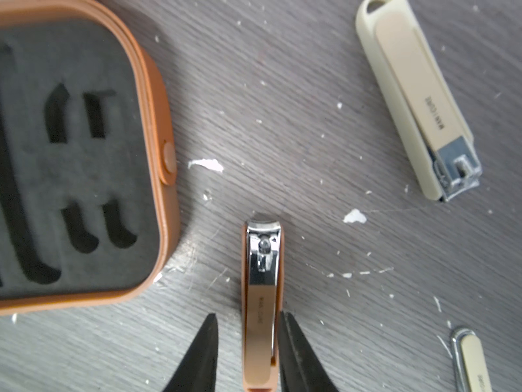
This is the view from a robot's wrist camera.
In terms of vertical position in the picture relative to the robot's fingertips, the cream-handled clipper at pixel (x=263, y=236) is further up.
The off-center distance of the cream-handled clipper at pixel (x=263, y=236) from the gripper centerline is 0.2 cm to the right.
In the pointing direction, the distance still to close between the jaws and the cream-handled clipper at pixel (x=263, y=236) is 1.5 cm.
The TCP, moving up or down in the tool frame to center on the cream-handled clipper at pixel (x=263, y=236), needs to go 3.1 cm up.
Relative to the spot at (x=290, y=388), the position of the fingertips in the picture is higher.
